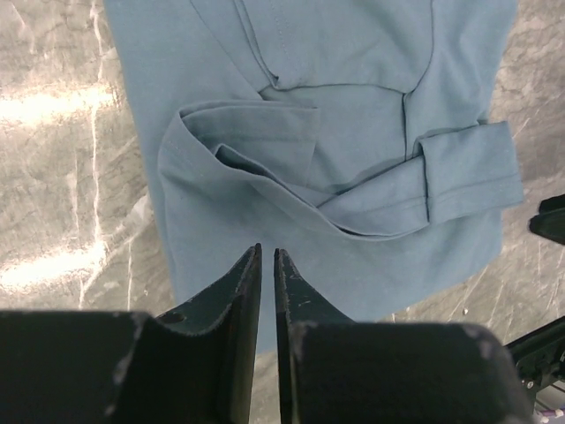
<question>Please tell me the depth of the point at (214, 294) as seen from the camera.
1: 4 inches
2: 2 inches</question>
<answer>1</answer>
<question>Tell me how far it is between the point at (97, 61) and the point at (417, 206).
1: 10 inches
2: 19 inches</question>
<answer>1</answer>
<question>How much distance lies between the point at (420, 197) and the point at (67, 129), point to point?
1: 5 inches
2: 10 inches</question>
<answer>2</answer>
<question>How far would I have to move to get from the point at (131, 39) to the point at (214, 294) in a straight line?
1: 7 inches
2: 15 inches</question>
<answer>1</answer>
